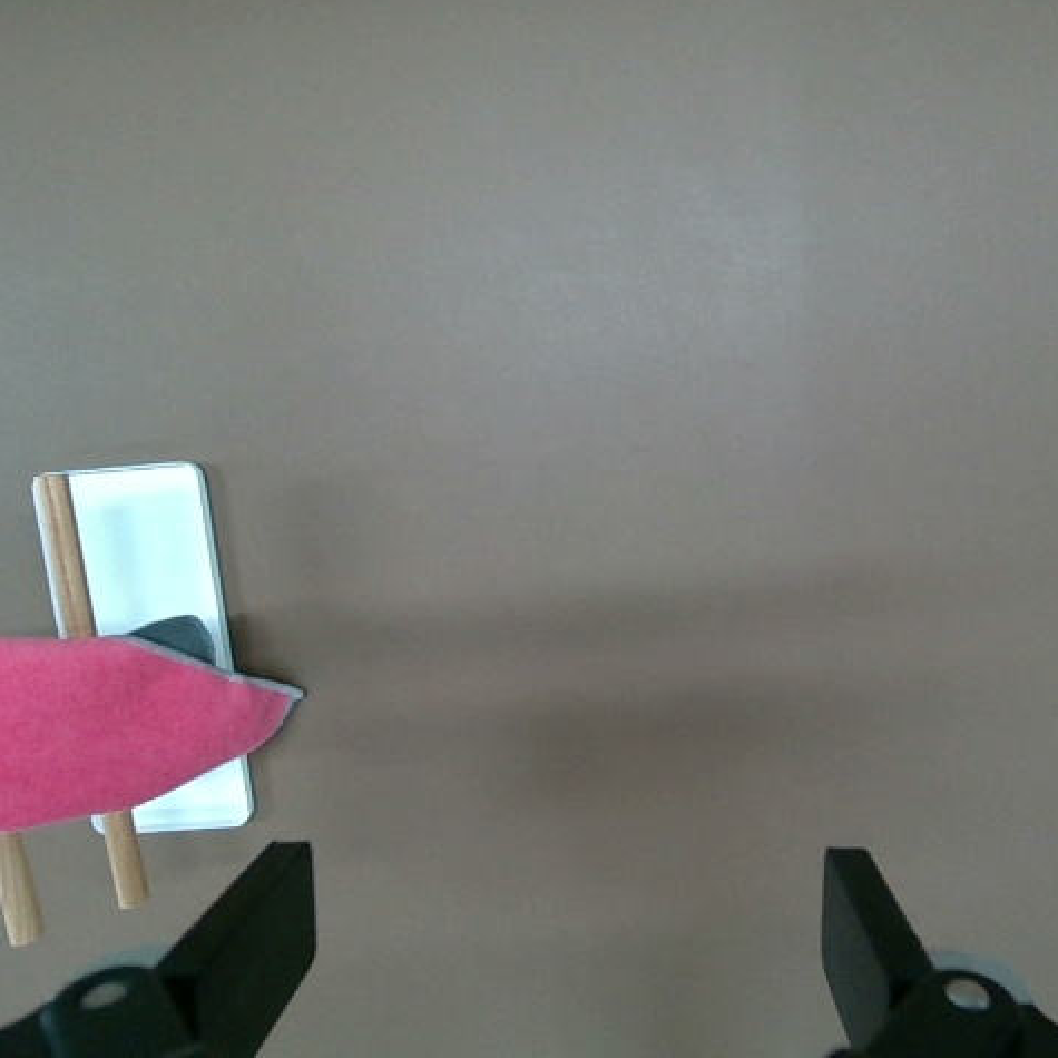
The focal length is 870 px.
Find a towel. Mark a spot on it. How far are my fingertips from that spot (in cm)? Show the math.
Where the fingertips would meet: at (574, 859), depth ≈ 16.4 cm
Towel: at (34, 733), depth ≈ 42.2 cm
Forward = object depth - fingertip depth = 42.2 - 16.4 = 25.8 cm
Right of the fingertips ≈ -28.3 cm
Down from the fingertips ≈ 3.7 cm
Distance = sqrt(forward^2 + right^2 + down^2) = sqrt(25.8^2 + (-28.3)^2 + 3.7^2) = 38.5 cm
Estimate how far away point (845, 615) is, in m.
0.54
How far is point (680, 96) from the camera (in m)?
0.50
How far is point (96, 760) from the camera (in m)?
0.44
